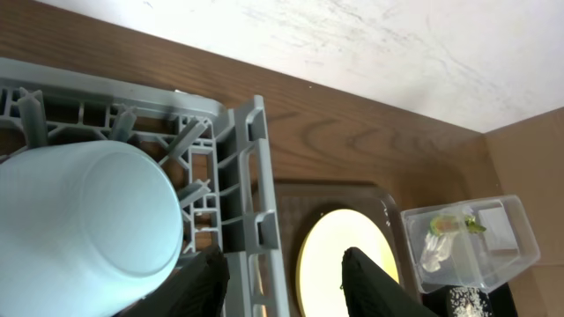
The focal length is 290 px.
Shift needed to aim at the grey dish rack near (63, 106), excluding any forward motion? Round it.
19 centimetres to the left; 0 centimetres up.
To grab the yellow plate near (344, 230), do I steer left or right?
Right.
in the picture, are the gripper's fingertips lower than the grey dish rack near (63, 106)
Yes.
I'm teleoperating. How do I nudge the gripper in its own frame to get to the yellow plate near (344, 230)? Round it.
9 centimetres to the right; 20 centimetres down; 25 centimetres forward.
